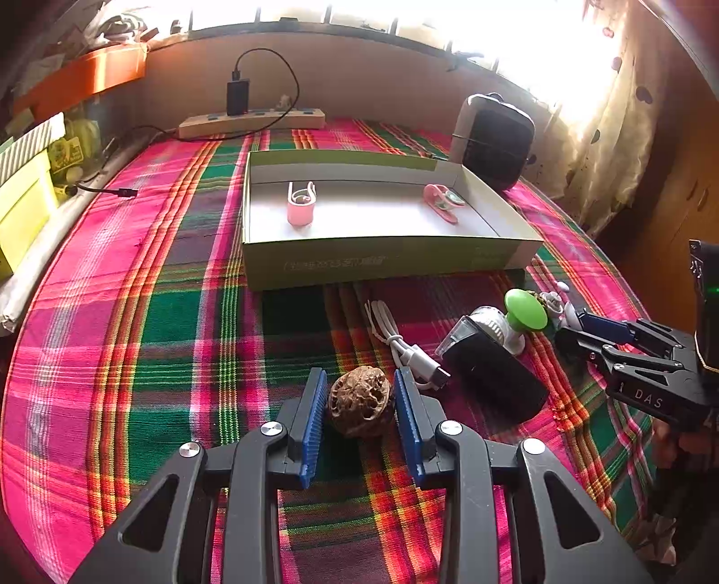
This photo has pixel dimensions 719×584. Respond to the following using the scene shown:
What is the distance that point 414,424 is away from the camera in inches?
3.13

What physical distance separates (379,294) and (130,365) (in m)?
0.16

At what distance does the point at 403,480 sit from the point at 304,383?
0.07 m

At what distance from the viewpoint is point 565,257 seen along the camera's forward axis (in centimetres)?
27.9

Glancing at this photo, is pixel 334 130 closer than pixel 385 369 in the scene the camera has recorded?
No

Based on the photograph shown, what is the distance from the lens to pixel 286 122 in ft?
1.26

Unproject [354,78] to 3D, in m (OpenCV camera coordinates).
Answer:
(-0.011, -0.473, 0.435)

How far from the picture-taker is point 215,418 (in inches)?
4.26

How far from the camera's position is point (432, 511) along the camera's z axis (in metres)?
0.10

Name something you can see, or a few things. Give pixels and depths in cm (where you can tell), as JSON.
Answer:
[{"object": "white cable", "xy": [399, 341]}, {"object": "brown walnut", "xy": [359, 402], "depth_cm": 10.1}, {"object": "power strip", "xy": [252, 123], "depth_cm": 36.3}, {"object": "open green-and-white box", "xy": [382, 263], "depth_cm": 17.1}]

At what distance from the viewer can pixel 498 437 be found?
12.4cm

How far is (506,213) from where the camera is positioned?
243 mm

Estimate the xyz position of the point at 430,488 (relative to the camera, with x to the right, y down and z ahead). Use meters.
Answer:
(0.020, 0.052, 0.064)

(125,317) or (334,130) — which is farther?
(334,130)

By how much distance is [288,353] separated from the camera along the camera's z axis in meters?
0.14

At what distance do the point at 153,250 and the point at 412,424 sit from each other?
0.689 ft

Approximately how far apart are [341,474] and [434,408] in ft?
0.17

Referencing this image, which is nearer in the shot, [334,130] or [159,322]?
[159,322]
